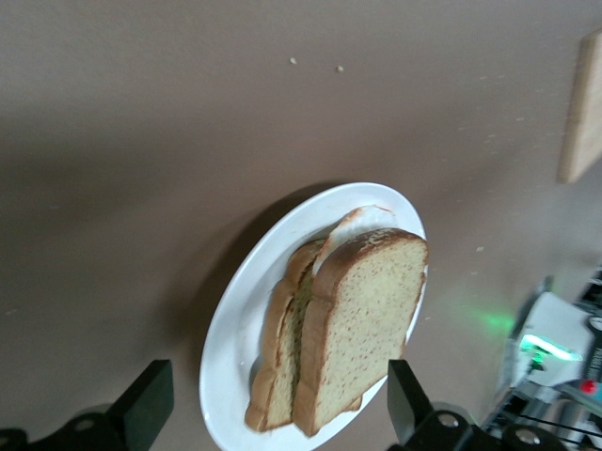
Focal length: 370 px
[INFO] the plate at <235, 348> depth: 23.5 cm
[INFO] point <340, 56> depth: 24.7 cm
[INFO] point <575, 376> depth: 67.2 cm
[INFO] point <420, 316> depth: 42.4 cm
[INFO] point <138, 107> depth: 17.5 cm
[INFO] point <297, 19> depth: 21.8 cm
